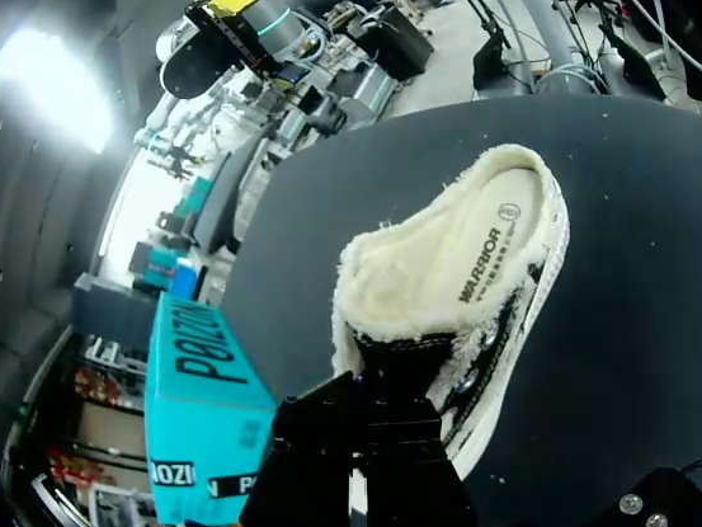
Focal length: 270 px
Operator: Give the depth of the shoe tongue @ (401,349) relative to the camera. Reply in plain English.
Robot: Close to 99 mm.
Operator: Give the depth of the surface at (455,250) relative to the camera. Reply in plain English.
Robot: Close to 156 mm.
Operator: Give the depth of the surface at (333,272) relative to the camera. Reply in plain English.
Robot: Close to 310 mm.
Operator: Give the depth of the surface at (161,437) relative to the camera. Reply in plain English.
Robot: Close to 198 mm.
